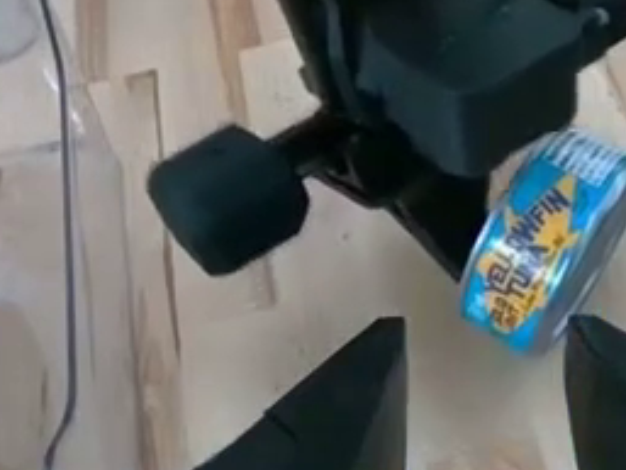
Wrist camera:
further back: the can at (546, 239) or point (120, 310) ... point (120, 310)
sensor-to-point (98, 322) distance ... 35.5cm
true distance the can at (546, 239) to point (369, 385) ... 16.9cm
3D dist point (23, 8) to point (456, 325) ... 31.5cm
